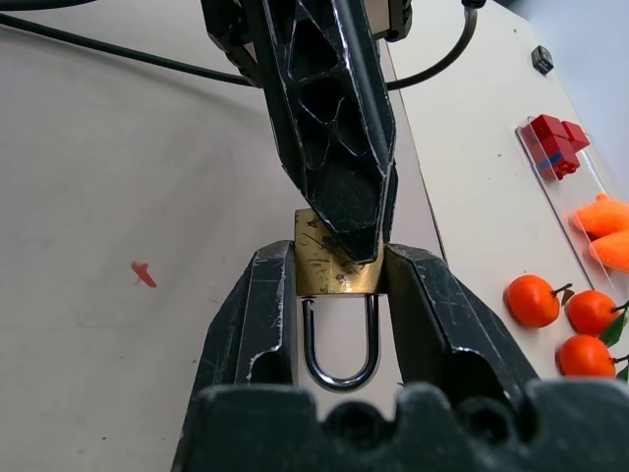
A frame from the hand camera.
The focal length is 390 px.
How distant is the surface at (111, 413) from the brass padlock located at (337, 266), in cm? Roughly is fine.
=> Around 13 cm.
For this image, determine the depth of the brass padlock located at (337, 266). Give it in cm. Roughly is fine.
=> Roughly 10 cm.
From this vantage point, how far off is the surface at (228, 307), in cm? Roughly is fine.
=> I'd say 7 cm.
